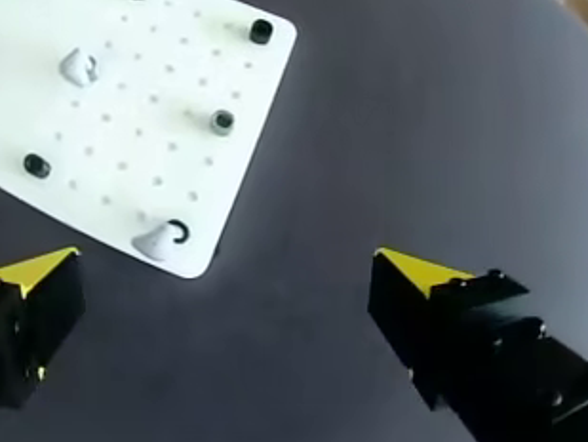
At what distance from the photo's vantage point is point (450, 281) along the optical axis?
0.092m

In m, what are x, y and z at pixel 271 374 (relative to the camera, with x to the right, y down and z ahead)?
(-0.010, 0.084, 0.208)

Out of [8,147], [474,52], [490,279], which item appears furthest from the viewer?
[474,52]

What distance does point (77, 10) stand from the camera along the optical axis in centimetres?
18.9

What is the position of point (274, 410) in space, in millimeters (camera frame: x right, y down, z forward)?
(-7, 107, 206)

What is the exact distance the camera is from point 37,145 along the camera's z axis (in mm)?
180

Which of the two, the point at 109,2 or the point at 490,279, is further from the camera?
the point at 109,2

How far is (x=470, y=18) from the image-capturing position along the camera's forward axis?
0.891ft

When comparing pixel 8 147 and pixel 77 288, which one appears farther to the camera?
pixel 8 147

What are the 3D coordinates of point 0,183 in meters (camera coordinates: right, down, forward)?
(-0.154, -0.011, 0.173)

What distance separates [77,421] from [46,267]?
0.480 ft

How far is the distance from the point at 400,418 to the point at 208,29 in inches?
10.38

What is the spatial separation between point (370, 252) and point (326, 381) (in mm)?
77

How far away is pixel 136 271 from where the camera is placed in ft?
0.636

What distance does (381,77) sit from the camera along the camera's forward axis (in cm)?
24.1

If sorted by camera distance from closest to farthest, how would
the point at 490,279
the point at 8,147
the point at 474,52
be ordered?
the point at 490,279 < the point at 8,147 < the point at 474,52

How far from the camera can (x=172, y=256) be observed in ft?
0.640

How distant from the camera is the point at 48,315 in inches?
3.25

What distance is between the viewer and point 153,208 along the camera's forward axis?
0.637ft

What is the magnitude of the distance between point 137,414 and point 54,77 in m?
0.192

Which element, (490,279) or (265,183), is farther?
(265,183)

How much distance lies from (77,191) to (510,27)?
0.351 metres

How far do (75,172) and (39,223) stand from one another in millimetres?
35
